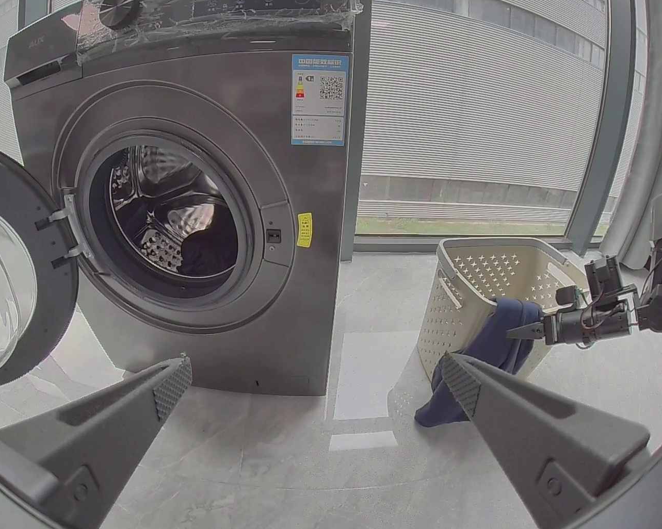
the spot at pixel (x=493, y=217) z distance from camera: 52.4 in
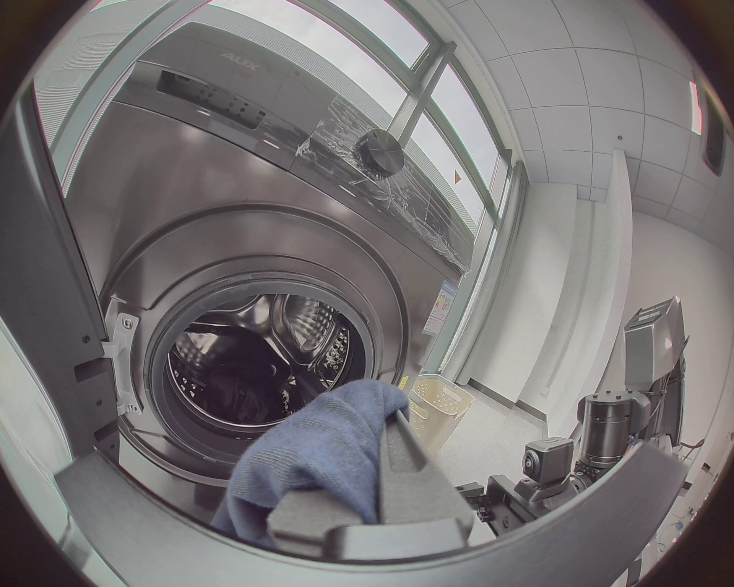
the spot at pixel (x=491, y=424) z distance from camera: 50.5 in
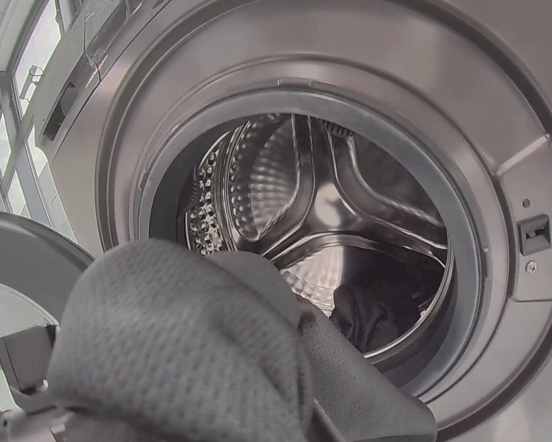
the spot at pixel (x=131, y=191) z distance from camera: 9.6 in
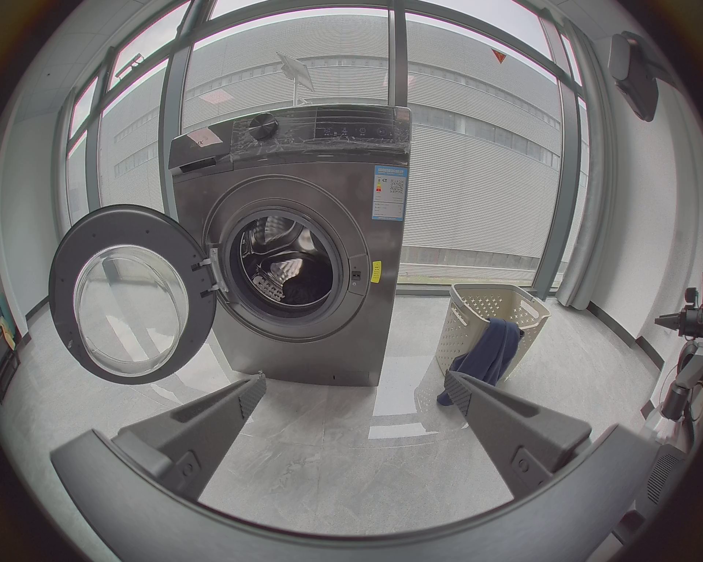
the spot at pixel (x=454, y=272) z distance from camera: 52.2 in
